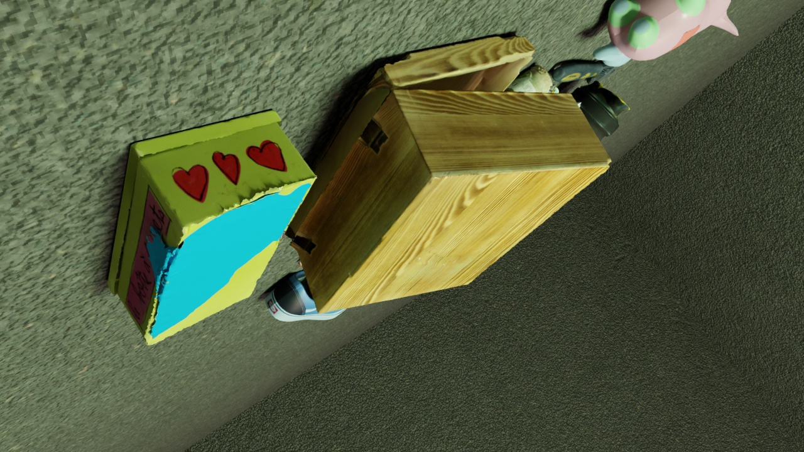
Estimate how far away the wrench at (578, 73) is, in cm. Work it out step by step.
Edge pixels: (550, 71), (614, 70)
Actual span parallel to the image plane: about 10.4 cm
Span in the image = sqrt((614 - 550)^2 + (71 - 70)^2) = 64 px
Focal length: about 580 px
Depth = focal length * actual span / span in the image = 580 * 10.4 / 64 = 94.2 cm
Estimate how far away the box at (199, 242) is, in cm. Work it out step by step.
Edge pixels: (275, 111), (148, 344)
Actual span parallel to the image plane: about 22.5 cm
Span in the image = sqrt((275 - 148)^2 + (344 - 111)^2) = 265 px
Depth = focal length * actual span / span in the image = 580 * 22.5 / 265 = 49.2 cm
